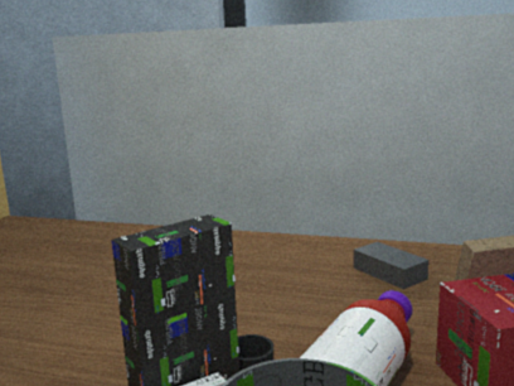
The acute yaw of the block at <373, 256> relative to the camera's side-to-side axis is 55 deg.
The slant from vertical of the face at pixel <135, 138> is 0 deg.
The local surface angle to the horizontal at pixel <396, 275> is 90 deg.
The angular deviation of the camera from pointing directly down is 74 deg.
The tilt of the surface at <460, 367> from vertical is 0 deg.
